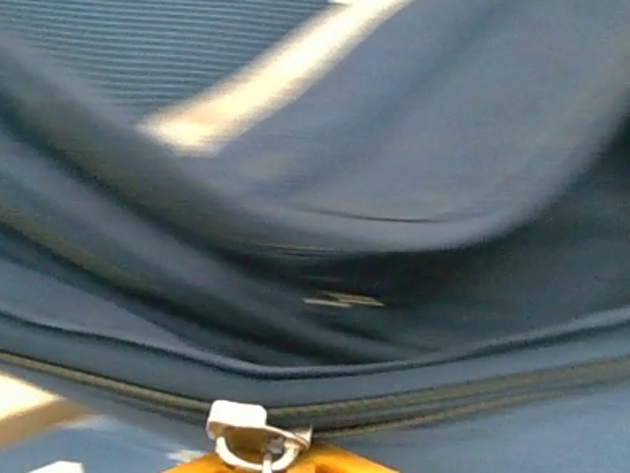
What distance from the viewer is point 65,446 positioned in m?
0.184

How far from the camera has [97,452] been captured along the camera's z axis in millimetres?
186

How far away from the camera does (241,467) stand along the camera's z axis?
0.261ft

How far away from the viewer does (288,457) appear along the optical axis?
8.2 centimetres

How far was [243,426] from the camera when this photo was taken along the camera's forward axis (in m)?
0.079
